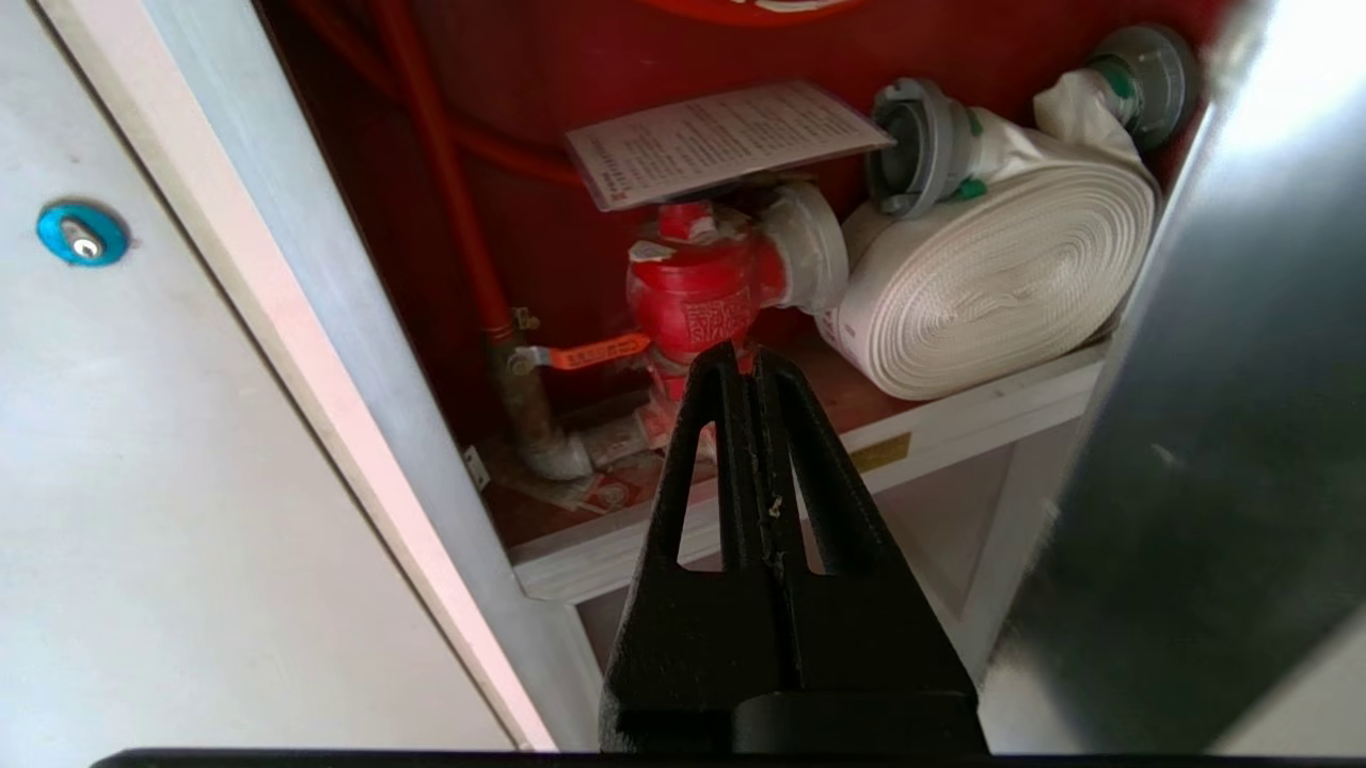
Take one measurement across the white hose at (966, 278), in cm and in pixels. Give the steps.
Actual size ≈ 29.7 cm
Endpoints: (862, 369), (1128, 140)
Size in pixels = √((1128 − 862)² + (369 − 140)²) = 351 px
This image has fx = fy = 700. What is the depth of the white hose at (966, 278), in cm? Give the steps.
Depth = focal length × actual size / size in pixels = 700 × 29.7 / 351 = 59.2 cm
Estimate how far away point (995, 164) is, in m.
0.557
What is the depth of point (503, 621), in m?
0.586
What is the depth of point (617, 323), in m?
0.650
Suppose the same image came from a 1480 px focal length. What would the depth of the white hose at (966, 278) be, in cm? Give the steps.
Depth = focal length × actual size / size in pixels = 1480 × 29.7 / 351 = 125.2 cm
